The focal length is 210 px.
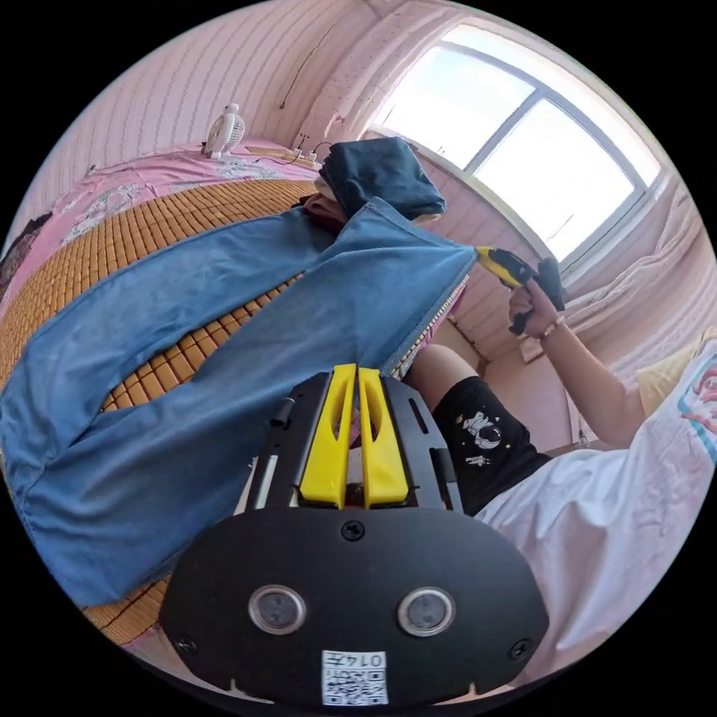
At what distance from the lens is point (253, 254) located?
0.451 m

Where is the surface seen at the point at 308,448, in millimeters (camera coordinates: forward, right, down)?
(73, -19, 31)

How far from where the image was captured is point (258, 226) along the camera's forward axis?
502 mm

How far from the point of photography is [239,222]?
468mm

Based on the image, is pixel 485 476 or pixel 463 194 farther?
pixel 463 194

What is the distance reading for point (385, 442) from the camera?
0.255ft

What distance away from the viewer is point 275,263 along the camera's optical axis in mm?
465

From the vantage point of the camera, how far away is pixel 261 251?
0.465 metres

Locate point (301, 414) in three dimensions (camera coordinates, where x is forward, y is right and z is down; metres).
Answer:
(0.087, -0.025, 0.021)

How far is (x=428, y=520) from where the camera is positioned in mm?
47

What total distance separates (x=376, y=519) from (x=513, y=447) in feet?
1.472

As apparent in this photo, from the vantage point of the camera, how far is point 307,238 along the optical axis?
0.554m

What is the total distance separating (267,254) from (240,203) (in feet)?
1.014

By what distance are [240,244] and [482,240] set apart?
1795mm

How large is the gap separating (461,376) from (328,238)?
57.2 centimetres

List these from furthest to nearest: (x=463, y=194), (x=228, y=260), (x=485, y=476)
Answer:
(x=463, y=194)
(x=228, y=260)
(x=485, y=476)

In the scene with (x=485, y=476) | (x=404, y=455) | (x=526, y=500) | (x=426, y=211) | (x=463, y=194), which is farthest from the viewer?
(x=463, y=194)

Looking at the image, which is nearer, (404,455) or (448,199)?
(404,455)

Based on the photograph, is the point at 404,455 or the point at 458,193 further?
the point at 458,193

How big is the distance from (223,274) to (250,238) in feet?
0.561

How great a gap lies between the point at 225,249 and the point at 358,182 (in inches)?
15.83

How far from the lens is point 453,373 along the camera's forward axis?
0.515 m

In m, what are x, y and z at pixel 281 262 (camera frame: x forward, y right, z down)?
(0.473, -0.201, -0.261)
